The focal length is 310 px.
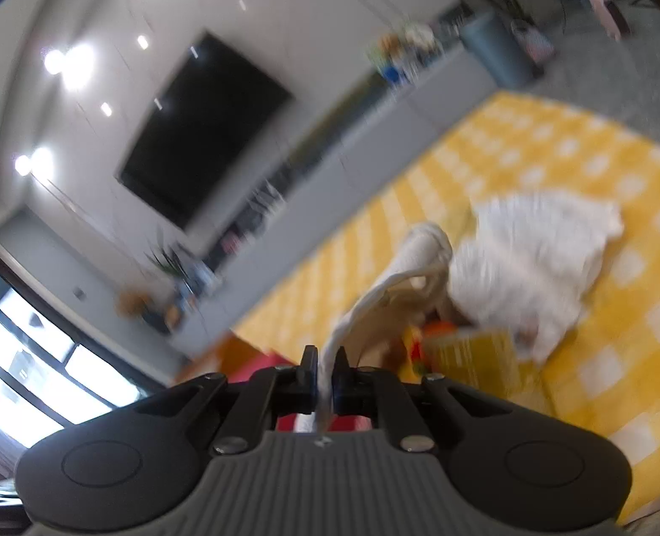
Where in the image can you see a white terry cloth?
(411, 264)

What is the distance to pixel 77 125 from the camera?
163.6 cm

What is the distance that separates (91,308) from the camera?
7.496ft

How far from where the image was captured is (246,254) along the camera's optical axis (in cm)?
200.2

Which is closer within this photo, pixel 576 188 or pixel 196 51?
pixel 576 188

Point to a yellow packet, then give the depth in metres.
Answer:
[470,361], 0.181 metres

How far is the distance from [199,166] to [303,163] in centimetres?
65.8

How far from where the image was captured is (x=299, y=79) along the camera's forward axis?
1605 millimetres

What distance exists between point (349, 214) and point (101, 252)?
7.229 feet

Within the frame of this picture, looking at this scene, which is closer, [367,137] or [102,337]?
[367,137]

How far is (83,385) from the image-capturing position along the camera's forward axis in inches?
81.35

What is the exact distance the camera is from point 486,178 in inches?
14.12

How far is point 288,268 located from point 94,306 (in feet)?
6.382

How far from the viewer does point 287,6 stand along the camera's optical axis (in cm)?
133.0

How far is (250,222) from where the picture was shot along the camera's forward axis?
2.137 metres

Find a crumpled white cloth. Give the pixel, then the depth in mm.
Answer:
[537,255], 194 mm

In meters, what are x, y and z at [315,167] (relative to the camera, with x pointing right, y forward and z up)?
(-0.083, 1.821, 0.598)

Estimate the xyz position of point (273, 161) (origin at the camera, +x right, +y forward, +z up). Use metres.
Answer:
(-0.351, 1.902, 0.672)

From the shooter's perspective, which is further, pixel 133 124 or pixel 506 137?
pixel 133 124

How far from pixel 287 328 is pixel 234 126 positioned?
1.540 m
